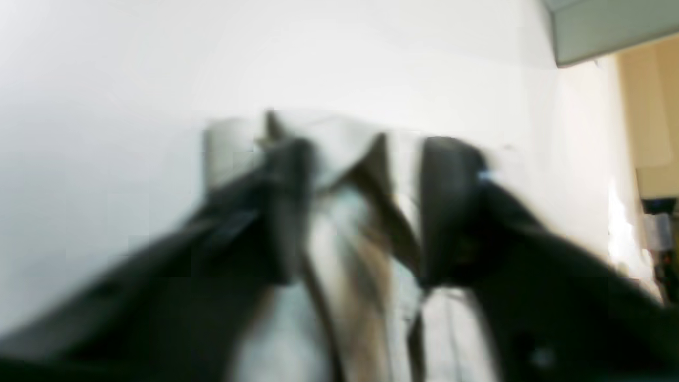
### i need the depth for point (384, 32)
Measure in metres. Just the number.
0.234

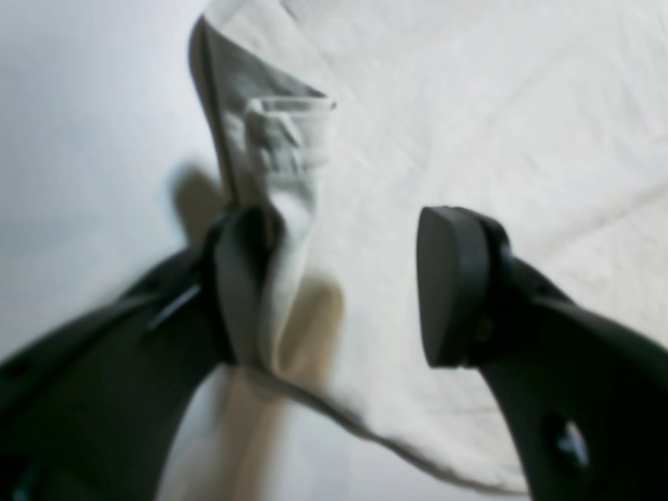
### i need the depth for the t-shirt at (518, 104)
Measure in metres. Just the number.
0.196

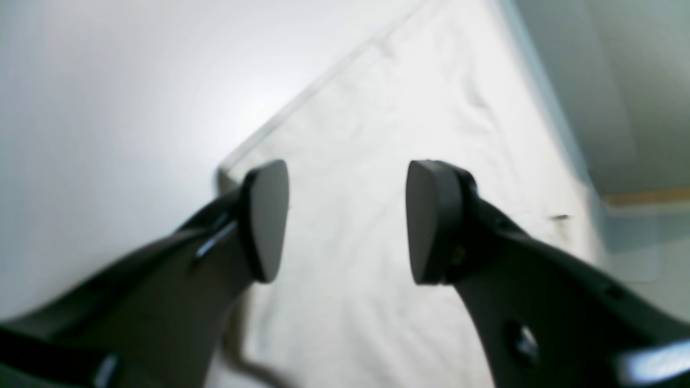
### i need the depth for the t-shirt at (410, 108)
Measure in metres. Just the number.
0.303

